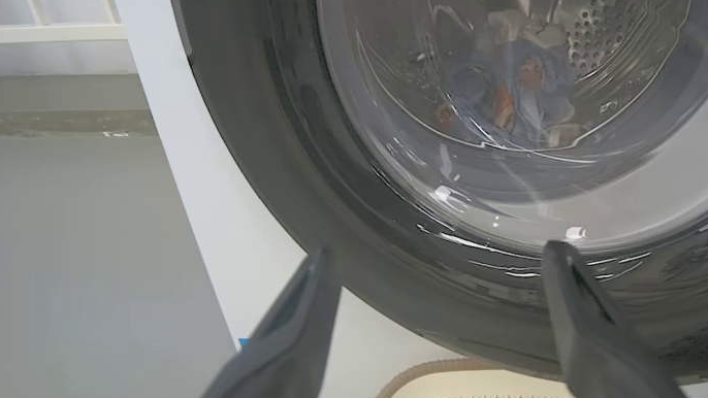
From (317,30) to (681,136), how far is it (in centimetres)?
28.8

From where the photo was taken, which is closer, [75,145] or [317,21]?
[317,21]

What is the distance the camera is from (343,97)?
0.364m

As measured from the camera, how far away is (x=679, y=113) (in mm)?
343

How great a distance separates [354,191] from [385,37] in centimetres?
11.5

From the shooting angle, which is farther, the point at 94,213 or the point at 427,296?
the point at 94,213

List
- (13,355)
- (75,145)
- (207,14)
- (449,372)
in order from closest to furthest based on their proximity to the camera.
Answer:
(207,14)
(449,372)
(13,355)
(75,145)

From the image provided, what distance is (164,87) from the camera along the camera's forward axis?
39.2 centimetres

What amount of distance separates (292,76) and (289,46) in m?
0.020

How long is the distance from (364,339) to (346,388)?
3.39 inches

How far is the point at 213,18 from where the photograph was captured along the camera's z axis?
317mm

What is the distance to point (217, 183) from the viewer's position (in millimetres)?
428

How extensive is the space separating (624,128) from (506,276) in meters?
0.153

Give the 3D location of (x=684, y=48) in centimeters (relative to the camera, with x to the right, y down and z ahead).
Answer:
(24.0, -11.0, 32.1)

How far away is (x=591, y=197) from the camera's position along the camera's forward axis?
393 mm

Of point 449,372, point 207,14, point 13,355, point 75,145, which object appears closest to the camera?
point 207,14

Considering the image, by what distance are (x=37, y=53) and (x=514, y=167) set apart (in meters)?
1.166

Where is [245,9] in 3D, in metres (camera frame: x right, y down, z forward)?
(-0.066, -0.117, 0.320)

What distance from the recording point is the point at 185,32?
1.084ft

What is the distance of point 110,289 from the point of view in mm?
814

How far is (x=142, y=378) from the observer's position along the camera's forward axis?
67.8 centimetres

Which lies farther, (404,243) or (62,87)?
(62,87)

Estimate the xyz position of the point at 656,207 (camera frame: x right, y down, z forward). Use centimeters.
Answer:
(24.8, 0.9, 37.4)
